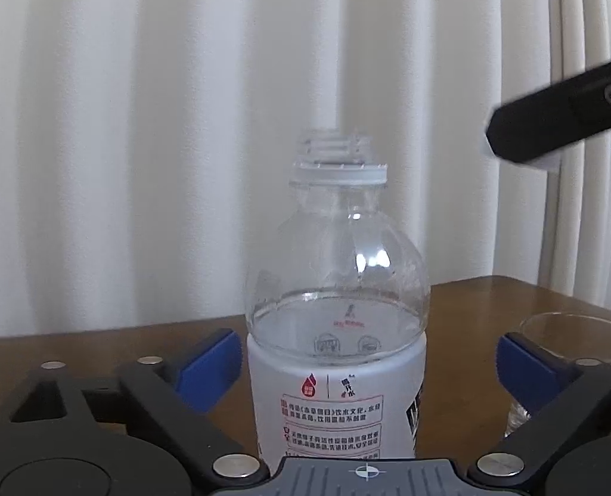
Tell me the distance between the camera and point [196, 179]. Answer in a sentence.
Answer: Relative to the camera, point [196, 179] sits at a depth of 47.1 centimeters.
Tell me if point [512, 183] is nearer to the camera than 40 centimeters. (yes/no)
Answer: No
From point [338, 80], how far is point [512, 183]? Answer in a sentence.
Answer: Point [512, 183] lies at a distance from point [338, 80] of about 31.8 centimeters.
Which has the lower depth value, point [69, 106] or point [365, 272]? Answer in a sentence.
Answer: Of point [69, 106] and point [365, 272], the one in front from the camera's view is point [365, 272].
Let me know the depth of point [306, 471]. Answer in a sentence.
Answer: The distance from the camera to point [306, 471] comes out to 6.3 centimeters.
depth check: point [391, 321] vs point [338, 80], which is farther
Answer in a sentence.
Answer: Of the pair point [391, 321] and point [338, 80], the one farther out is point [338, 80].
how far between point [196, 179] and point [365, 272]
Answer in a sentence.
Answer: Point [365, 272] lies at a distance from point [196, 179] of about 37.3 centimeters.
